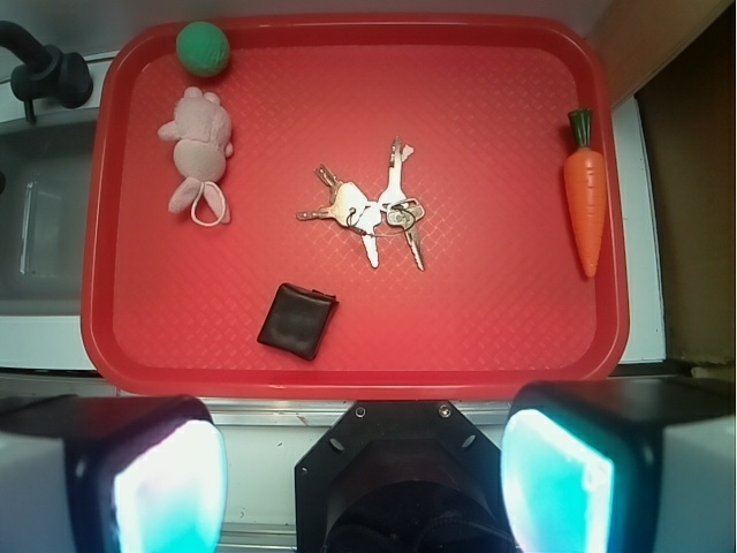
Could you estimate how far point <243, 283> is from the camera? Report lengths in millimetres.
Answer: 296
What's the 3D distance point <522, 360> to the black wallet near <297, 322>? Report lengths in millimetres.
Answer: 172
